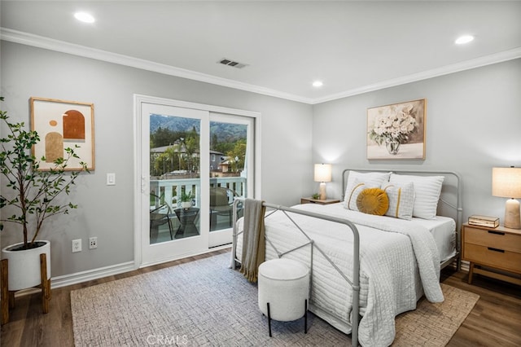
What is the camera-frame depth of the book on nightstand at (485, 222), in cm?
285.2
